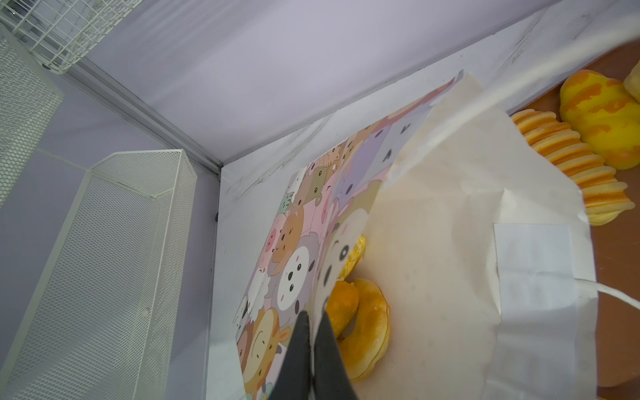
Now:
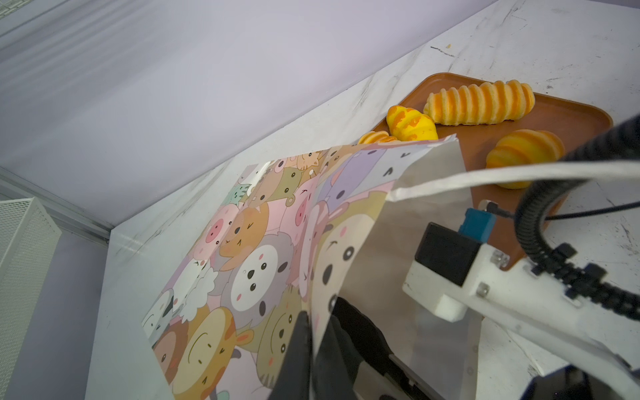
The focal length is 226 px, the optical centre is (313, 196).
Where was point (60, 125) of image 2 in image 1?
[188, 71]
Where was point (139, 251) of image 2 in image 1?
[245, 194]
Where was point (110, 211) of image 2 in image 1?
[220, 150]
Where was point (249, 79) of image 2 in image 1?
[369, 20]
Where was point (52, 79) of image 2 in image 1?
[184, 24]
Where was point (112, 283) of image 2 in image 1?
[224, 217]
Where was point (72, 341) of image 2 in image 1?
[200, 256]
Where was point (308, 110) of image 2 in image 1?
[430, 60]
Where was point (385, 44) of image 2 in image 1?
out of view
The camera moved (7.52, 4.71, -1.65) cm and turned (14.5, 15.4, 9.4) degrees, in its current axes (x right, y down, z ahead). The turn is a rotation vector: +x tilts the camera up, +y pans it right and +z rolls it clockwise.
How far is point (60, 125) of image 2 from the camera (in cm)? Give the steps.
In image 1: (188, 71)
Lens distortion: small, but non-square pixels can throw off triangulation
Depth ~ 38.1 cm
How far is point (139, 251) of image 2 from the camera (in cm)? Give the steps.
In image 1: (245, 194)
Lens distortion: small
Corrected for the turn = (245, 194) rotated by (-14.5, -15.4, -9.4) degrees = (172, 275)
Shift in x = 172 - 139 = 33 px
Pixels from centre = 172 - 313 = -141 px
Depth = (focal length * move right - pixels from centre * move ahead) / shift = (226 * 7.52 - (-141) * (-1.65)) / 33 = (1699.52 - 232.65) / 33 = 1466.87 / 33 = 44.5 cm
